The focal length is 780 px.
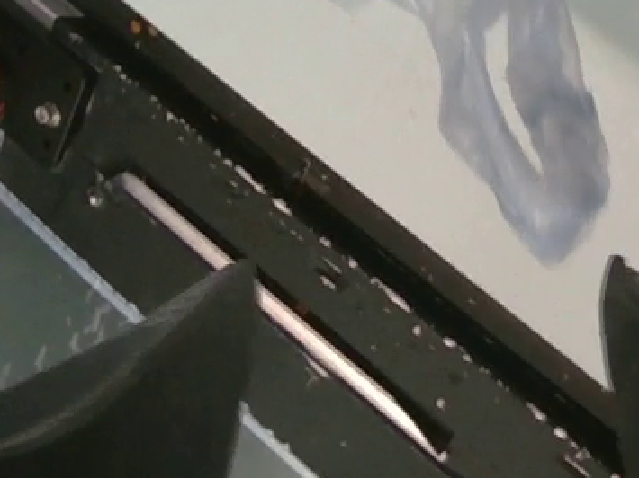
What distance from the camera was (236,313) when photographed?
0.138 meters

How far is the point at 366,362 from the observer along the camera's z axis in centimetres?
40.5

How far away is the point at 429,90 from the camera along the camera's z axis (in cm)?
35.0

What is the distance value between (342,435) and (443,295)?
0.101 m

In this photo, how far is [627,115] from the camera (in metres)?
0.304

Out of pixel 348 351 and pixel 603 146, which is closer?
pixel 603 146

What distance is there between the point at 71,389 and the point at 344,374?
1.070 ft

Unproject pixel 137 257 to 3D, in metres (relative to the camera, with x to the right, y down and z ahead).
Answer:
(-0.102, 0.010, 0.469)

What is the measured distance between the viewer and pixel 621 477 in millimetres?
347

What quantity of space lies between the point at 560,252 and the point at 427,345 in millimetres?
85

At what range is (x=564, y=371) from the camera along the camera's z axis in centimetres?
35.1

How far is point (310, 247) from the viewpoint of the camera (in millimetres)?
405

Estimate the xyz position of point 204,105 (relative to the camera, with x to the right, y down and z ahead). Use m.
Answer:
(-0.060, -0.073, 0.427)

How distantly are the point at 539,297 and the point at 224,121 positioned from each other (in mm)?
191

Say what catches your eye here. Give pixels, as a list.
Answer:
- bag (537, 148)

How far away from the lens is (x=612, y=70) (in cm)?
30.3

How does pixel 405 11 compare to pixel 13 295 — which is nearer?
pixel 405 11

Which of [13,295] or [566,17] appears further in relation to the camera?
[13,295]
